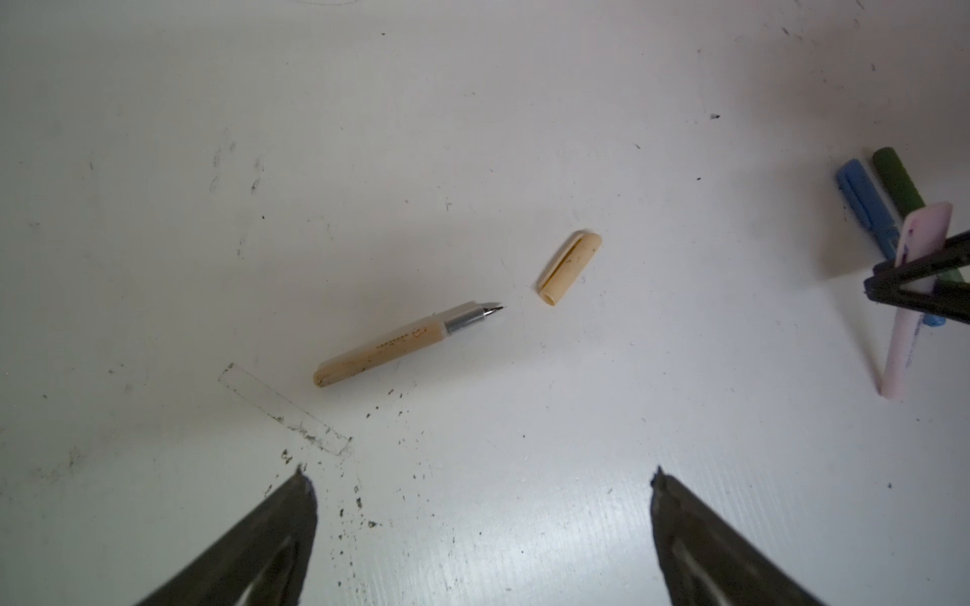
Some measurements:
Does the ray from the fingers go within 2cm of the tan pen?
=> No.
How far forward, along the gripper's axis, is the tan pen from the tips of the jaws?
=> 12.0cm.
